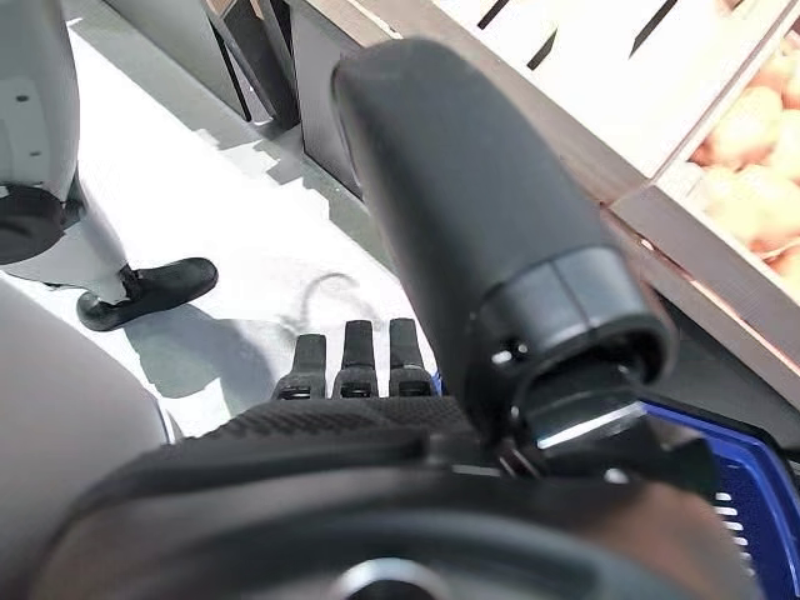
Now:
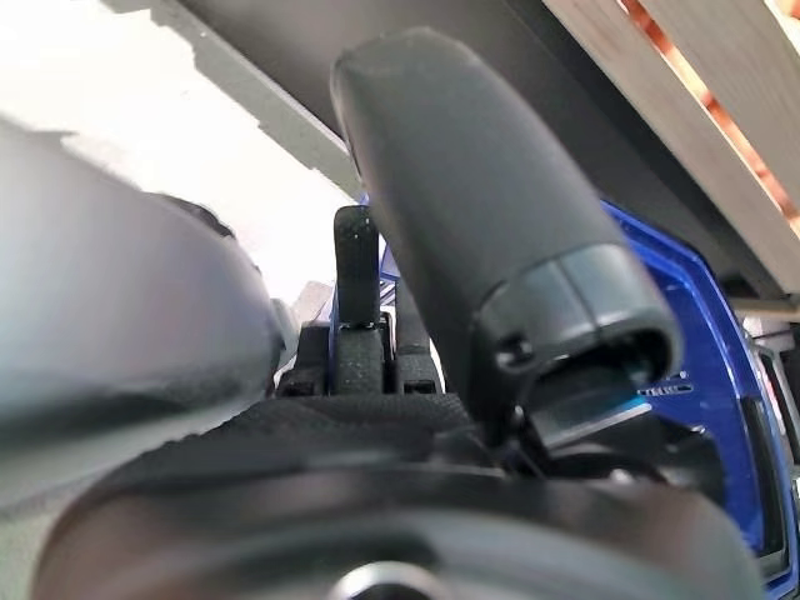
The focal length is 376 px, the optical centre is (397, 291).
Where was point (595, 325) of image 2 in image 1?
on the gripper
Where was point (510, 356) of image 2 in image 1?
on the gripper
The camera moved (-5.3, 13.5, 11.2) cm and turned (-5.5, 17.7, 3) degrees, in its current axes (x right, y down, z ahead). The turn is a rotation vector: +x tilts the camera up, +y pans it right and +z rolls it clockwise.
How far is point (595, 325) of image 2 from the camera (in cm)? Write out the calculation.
Same point in image 1: it moves with the camera, so can't triangulate
Depth ≈ 4.8 cm
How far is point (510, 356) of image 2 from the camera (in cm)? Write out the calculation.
Same point in image 1: it moves with the camera, so can't triangulate
Depth ≈ 5.1 cm
